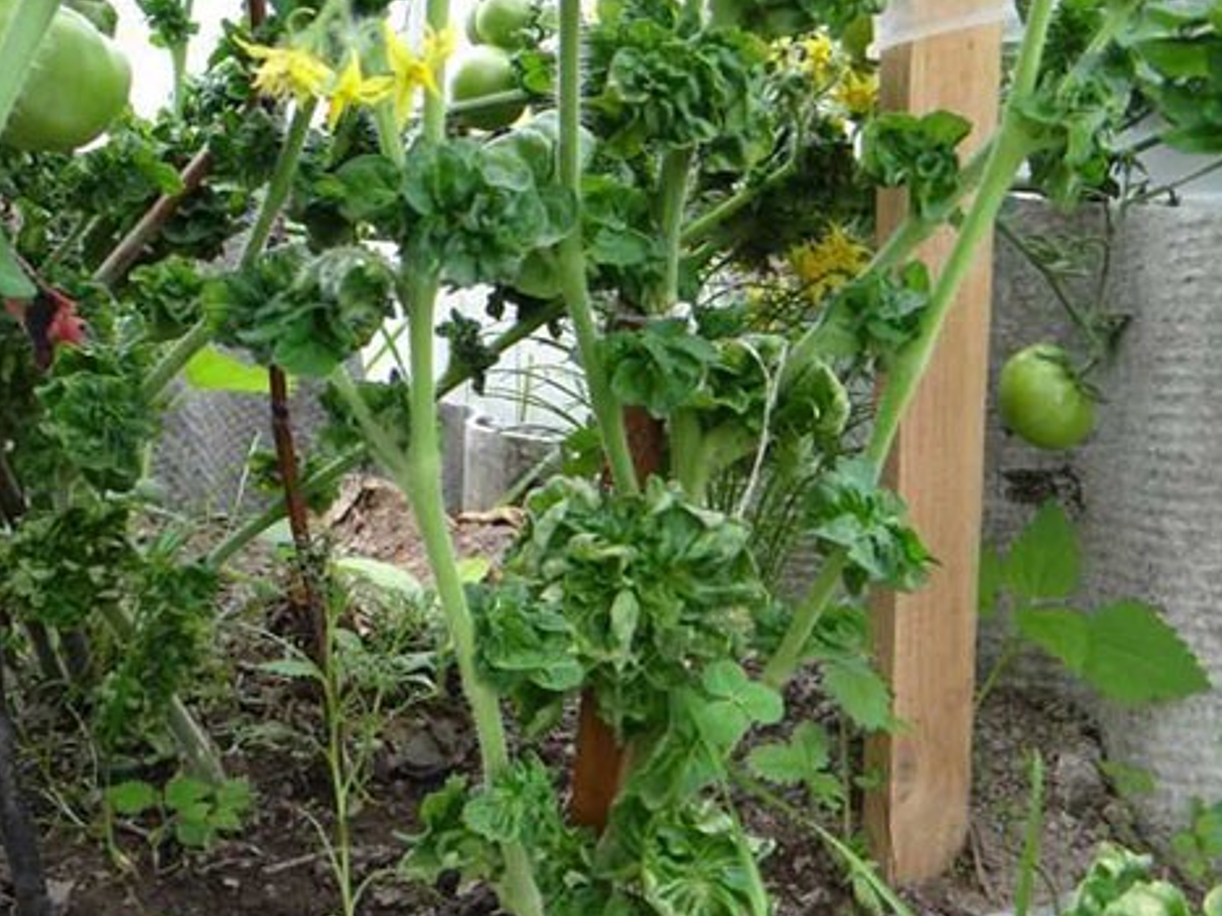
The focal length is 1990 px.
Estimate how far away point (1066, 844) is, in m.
0.98
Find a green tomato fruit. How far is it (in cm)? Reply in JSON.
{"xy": [51, 82], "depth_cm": 67.3}
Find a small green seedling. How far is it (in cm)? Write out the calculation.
Position in the image: (181, 810)
Edges: (103, 804), (247, 812)
Span in pixels = √((247 − 103)² + (812 − 804)²) = 144 px
True span ≈ 6.2 cm
Distance from the camera = focal length × true span ÷ span in pixels = 1990 × 6.2 ÷ 144 = 85.7 cm
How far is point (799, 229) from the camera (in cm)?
93.3
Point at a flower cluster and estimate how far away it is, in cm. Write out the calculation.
Position in the image: (351, 74)
Edges: (255, 79), (443, 69)
Span in pixels = √((443 − 255)² + (79 − 69)²) = 188 px
True span ≈ 5.6 cm
Distance from the camera = focal length × true span ÷ span in pixels = 1990 × 5.6 ÷ 188 = 59.3 cm
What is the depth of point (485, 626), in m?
0.67
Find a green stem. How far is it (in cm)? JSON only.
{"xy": [985, 184], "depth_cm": 68.4}
